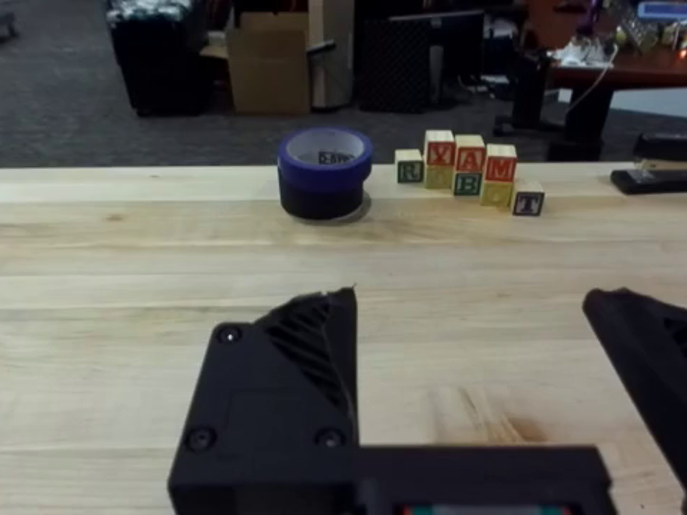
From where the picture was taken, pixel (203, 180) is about 0.64 m away.
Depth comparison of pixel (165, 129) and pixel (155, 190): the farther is pixel (165, 129).
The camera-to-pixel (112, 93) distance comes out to 3.63 m.
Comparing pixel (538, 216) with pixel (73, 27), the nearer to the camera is pixel (538, 216).
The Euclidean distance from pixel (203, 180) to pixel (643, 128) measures 2.99 m.
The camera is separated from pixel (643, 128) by 2.89 m.
